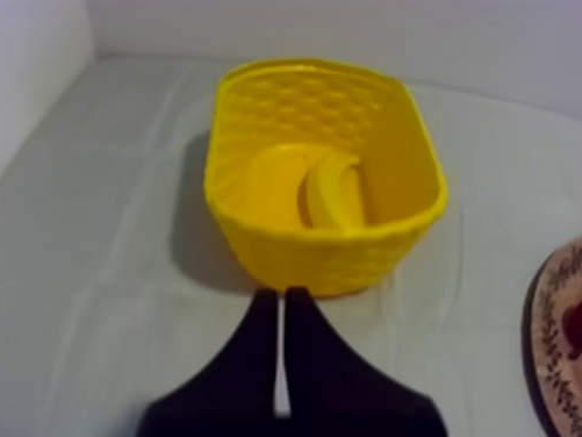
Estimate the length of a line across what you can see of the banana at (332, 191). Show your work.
Real span ≈ 5.9 cm
Edge pixels: (307, 193), (359, 189)
Apparent span = √((359 - 307)² + (193 - 189)²) = 52 px
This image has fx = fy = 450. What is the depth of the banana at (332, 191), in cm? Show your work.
Depth = focal length · real span / apparent span = 450 · 5.9 / 52 = 51.1 cm
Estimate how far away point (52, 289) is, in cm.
41.8
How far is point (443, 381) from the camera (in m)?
0.354
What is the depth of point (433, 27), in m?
0.569
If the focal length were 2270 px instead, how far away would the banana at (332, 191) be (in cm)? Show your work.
Depth = focal length · real span / apparent span = 2270 · 5.9 / 52 = 257.6 cm
